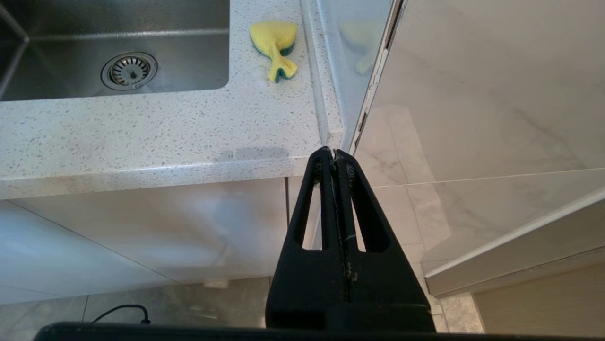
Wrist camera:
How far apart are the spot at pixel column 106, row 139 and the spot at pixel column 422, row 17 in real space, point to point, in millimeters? around 302 mm
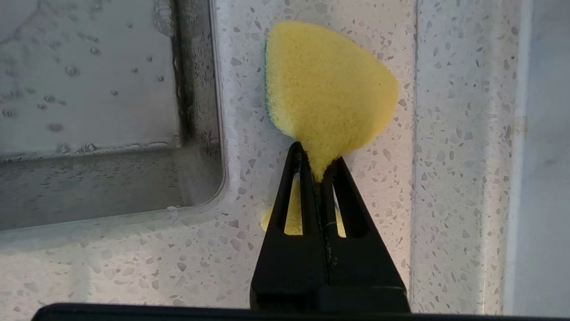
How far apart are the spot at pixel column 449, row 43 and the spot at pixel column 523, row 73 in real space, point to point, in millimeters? around 32 mm
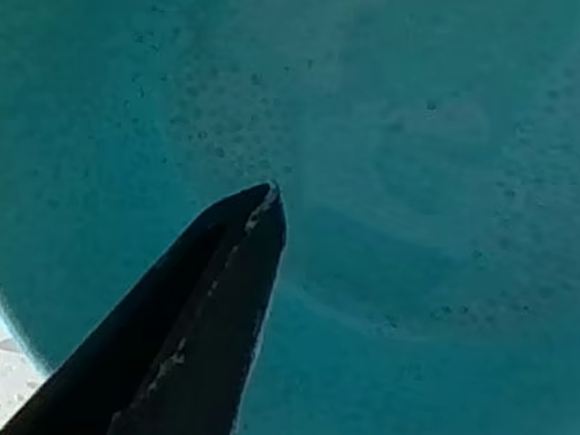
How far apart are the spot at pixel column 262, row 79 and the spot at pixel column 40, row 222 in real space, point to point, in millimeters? around 42 mm
